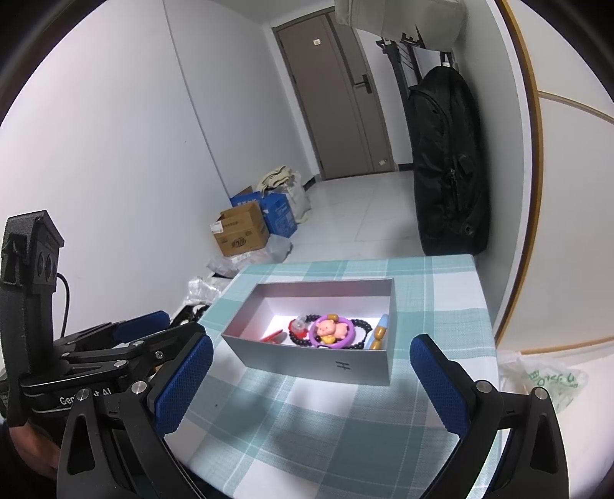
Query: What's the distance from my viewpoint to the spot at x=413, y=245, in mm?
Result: Roughly 1127 mm.
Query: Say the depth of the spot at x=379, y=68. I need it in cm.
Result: Roughly 162.1 cm.
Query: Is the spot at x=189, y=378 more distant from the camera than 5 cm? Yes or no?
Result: Yes
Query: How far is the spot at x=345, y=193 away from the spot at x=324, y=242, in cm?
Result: Somewhere around 84.8 cm.
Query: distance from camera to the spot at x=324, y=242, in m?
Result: Somewhere near 1.402 m.
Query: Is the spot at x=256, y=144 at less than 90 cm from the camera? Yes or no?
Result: No
